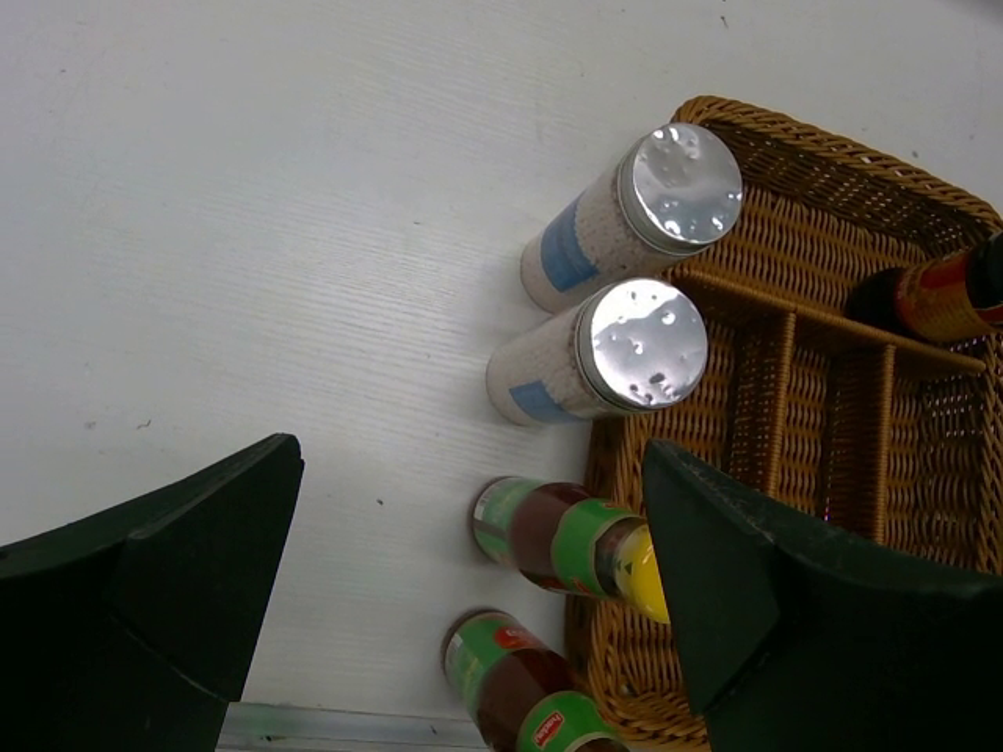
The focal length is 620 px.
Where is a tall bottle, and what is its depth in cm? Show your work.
Pixel: (575, 544)
Endpoints: (562, 591), (590, 493)
Size in the image = √((590 - 562)² + (591 - 493)²) = 102 px
Physical size ≈ 4.3 cm
Distance = focal length · physical size / size in the image = 620 · 4.3 / 102 = 26.1 cm
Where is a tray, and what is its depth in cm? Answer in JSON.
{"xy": [865, 426], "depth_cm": 41.9}
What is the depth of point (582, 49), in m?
0.439
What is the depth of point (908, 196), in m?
0.444
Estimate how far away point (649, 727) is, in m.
0.331
